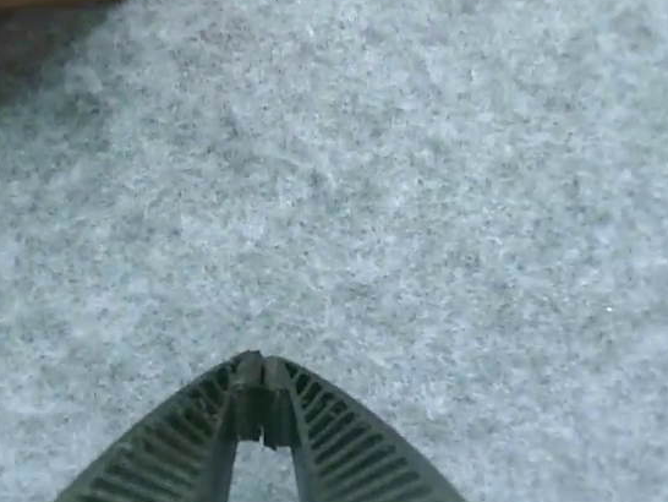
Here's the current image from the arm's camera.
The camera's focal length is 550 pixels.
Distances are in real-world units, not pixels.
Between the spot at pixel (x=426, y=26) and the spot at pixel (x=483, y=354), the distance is 3 inches.
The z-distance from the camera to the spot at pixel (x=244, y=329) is 6 inches.
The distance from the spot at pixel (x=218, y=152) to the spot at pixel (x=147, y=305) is 2 inches.
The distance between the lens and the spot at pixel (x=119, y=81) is 6 inches.
